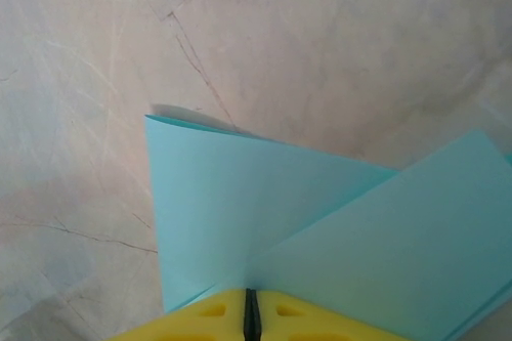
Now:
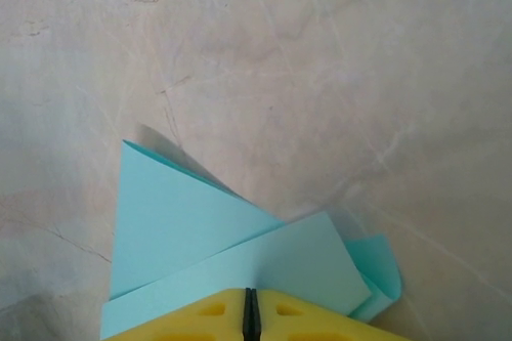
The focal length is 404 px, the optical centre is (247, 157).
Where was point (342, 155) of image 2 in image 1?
[472, 30]
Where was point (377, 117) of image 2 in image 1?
out of view
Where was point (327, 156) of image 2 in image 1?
[445, 38]
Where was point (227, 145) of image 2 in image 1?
[279, 63]
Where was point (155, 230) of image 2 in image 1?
[189, 198]
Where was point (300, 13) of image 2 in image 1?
out of view
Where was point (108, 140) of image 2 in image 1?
[103, 100]
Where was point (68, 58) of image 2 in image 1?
[28, 8]
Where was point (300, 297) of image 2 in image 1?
moved
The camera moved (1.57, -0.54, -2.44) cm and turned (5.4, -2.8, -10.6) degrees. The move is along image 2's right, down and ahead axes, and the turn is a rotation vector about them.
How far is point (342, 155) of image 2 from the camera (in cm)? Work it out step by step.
Same point in image 1: (472, 30)
Lens distortion: small
Corrected for the turn = (472, 30) rotated by (-5.4, 2.8, 10.6) degrees = (510, 113)
Parallax in x = 510 − 342 = 168 px
Pixels from centre = 510 − 247 = 263 px
Depth = (focal length × move right − pixels from centre × move ahead) ÷ parallax = (404 × 1.57 − 263 × (-2.44)) ÷ 168 = (634.28 − (-641.72)) ÷ 168 = 1276 ÷ 168 = 7.6 cm
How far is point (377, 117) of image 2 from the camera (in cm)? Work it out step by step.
Same point in image 1: out of view, so can't triangulate
Depth by eye ≈ 7.0 cm
